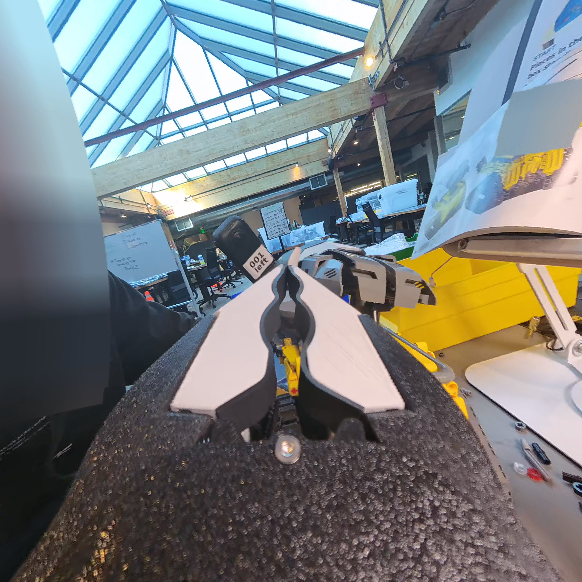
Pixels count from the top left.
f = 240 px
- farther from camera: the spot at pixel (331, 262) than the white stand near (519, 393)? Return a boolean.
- false
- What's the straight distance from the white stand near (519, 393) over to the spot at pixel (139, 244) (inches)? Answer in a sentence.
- The real-world distance between the white stand near (519, 393) and the spot at pixel (139, 244) is approximately 131.3 inches.
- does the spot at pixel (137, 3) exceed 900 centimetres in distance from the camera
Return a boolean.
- false
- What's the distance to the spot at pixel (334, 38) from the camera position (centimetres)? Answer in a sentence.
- The distance from the camera to the spot at pixel (334, 38) is 477.9 centimetres.
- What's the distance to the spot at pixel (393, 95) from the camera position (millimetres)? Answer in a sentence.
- The depth of the spot at pixel (393, 95) is 4721 millimetres.
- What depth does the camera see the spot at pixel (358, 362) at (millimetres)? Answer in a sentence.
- The camera sees the spot at pixel (358, 362) at a depth of 76 millimetres.
